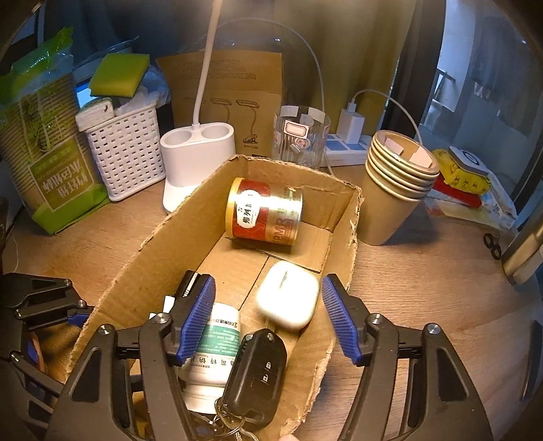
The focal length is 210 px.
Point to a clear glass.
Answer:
[302, 139]

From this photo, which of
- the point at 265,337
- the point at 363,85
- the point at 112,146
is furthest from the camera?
the point at 363,85

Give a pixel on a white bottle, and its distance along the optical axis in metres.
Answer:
(214,353), 0.103 metres

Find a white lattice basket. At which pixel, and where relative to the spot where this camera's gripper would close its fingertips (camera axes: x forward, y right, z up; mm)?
(126,159), offset (80, -179, 114)

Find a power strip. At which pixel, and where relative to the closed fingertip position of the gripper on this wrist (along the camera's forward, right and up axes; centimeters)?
(346,149), offset (18.1, 12.6, 15.5)

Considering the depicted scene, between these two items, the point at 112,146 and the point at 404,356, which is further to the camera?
the point at 112,146

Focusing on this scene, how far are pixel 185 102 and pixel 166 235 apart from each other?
0.198 meters

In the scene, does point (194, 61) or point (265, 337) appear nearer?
point (265, 337)

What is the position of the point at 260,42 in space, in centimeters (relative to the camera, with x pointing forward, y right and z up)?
(22.4, -1.2, 26.3)

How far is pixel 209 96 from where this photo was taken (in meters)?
0.222

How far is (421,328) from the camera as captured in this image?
0.148m

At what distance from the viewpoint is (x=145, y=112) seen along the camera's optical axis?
191mm

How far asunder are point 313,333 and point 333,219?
121 mm

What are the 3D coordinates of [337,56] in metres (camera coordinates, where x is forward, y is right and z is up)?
(0.237, 0.107, 0.258)

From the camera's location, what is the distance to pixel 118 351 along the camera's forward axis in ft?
0.181

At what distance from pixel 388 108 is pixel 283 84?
37.1 cm

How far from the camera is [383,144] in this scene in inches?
5.95

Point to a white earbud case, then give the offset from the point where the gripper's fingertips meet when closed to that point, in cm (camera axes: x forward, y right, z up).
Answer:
(288,298), offset (1.2, 1.3, -1.8)

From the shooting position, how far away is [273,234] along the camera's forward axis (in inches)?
6.88

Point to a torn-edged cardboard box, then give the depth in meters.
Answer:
[160, 237], 0.133 meters

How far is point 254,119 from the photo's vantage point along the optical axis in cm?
23.6

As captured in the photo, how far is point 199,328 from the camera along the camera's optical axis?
0.274ft

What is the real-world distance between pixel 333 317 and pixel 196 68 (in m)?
0.270
